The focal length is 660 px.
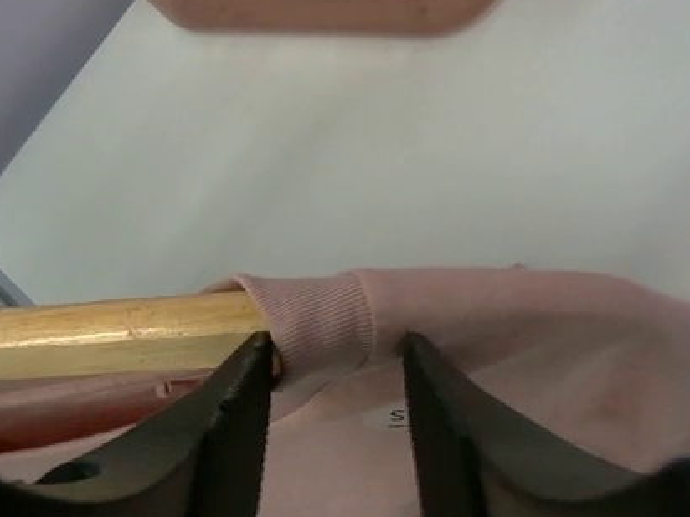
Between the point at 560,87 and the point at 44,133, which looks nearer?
the point at 560,87

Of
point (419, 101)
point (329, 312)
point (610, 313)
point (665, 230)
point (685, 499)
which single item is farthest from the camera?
point (419, 101)

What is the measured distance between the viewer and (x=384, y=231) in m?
0.506

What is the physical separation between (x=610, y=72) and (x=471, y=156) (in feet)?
0.388

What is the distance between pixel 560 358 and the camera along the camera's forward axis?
0.186 meters

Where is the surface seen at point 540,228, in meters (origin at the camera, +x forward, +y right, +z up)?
(0.465, 0.138, 0.021)

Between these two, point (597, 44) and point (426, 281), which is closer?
point (426, 281)

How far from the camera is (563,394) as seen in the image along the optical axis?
0.200m

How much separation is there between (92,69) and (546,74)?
0.461 metres

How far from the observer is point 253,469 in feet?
0.400

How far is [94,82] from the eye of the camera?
2.226 feet

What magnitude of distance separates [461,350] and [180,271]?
0.429 metres

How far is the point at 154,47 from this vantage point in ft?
2.182

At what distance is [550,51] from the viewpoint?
50.9cm

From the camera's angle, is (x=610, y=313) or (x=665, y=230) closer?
(x=610, y=313)

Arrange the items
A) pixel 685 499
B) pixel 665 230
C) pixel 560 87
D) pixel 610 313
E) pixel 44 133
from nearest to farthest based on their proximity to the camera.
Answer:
pixel 685 499
pixel 610 313
pixel 665 230
pixel 560 87
pixel 44 133

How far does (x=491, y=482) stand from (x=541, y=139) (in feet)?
1.475

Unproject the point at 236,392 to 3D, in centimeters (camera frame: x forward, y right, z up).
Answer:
(10.9, -1.8, -2.2)

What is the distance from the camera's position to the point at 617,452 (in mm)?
225

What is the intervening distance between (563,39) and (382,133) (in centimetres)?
15.7

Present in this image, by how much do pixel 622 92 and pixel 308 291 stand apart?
413mm

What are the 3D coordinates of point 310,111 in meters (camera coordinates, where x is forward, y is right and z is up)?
(0.569, -0.030, 0.127)

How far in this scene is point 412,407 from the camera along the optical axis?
0.136 m
